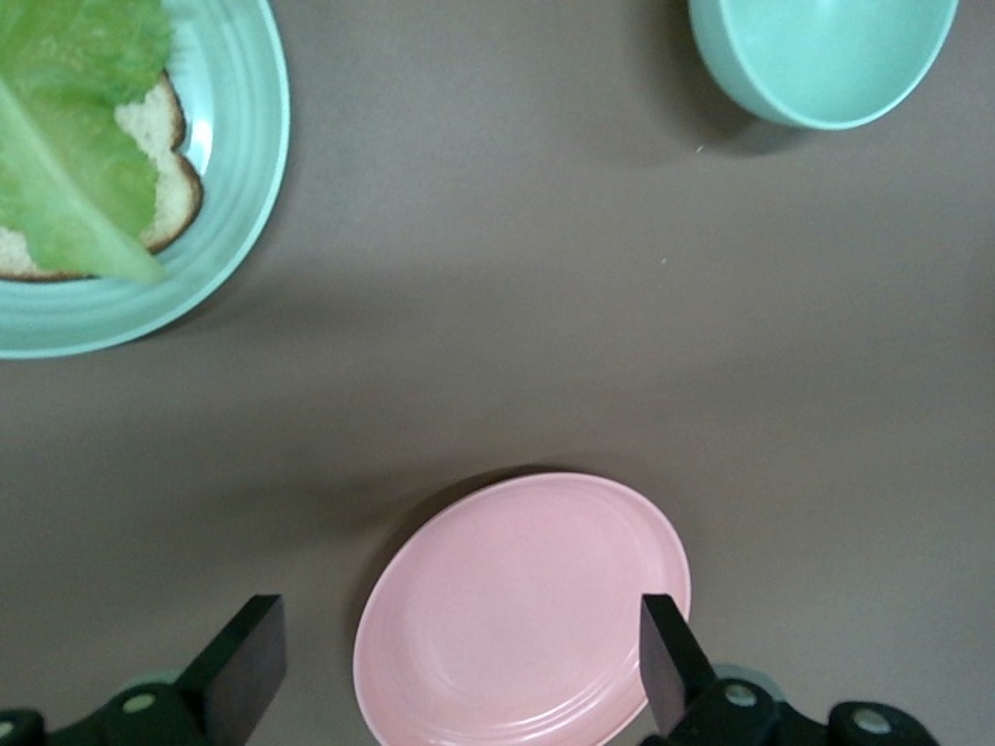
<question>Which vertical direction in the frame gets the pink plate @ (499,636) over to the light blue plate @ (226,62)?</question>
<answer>Up.</answer>
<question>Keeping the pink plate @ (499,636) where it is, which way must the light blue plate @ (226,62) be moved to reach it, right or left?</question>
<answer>Right.</answer>
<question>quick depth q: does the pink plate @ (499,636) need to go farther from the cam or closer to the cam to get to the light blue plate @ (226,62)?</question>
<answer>Closer.</answer>
